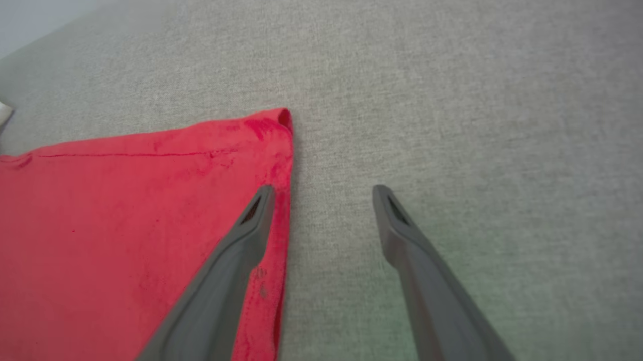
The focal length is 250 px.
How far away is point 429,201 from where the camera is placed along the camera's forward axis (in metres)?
0.105

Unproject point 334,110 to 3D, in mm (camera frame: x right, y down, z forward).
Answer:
(7, -35, 129)

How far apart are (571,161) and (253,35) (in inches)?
7.33

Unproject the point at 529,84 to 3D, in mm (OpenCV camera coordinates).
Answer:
(98, -43, 111)

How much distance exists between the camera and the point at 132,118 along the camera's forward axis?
164 mm

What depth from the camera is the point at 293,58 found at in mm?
147

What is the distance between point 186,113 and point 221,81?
30 mm

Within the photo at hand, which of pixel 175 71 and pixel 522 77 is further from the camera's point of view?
pixel 175 71

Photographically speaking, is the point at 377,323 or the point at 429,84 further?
the point at 429,84

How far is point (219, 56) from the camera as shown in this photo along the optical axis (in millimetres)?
164

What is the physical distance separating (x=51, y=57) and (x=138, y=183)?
24.8 cm

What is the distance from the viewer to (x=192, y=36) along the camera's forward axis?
0.180 meters

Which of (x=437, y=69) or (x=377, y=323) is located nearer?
(x=377, y=323)

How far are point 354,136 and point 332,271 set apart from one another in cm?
6.4

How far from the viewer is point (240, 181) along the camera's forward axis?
0.411 feet

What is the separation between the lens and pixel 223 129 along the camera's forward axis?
13.7 centimetres

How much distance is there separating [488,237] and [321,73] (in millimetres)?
115

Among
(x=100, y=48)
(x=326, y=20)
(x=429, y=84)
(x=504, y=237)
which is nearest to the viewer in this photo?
(x=504, y=237)

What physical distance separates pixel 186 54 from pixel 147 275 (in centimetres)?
14.8

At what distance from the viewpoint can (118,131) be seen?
0.164 meters

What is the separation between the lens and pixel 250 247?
79 millimetres

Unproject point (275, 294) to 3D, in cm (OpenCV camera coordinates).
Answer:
(-2.0, 5.1, 10.6)

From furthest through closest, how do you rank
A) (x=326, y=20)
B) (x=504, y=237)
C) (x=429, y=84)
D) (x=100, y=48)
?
(x=100, y=48) > (x=326, y=20) > (x=429, y=84) > (x=504, y=237)
